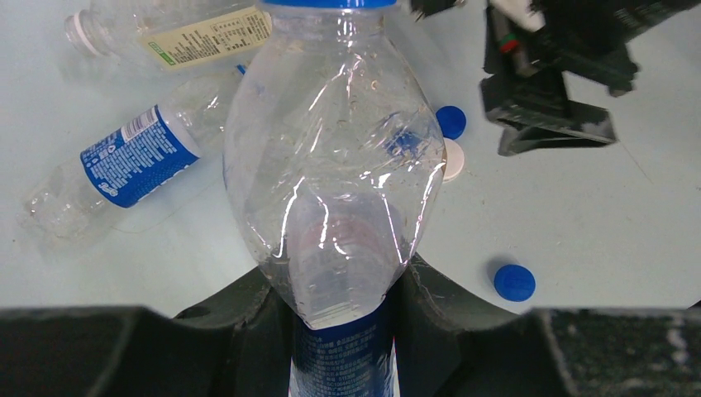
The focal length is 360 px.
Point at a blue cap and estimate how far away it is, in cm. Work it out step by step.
Position in the image: (514, 280)
Opposite edges: (493, 283), (535, 283)
Apparent size = 535 - 493 = 42 px
Physical size: about 3.3 cm
Distance = focal length * physical size / apparent size = 360 * 3.3 / 42 = 28.3 cm
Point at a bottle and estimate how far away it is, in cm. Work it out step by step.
Position in the image: (101, 182)
Opposite edges: (123, 126), (161, 184)
Apparent size = sqrt((161 - 123)^2 + (184 - 126)^2) = 69 px
Physical size: about 5.7 cm
Distance = focal length * physical size / apparent size = 360 * 5.7 / 69 = 29.7 cm
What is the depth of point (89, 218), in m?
0.31
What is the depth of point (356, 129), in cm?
8.1
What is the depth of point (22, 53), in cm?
38.3
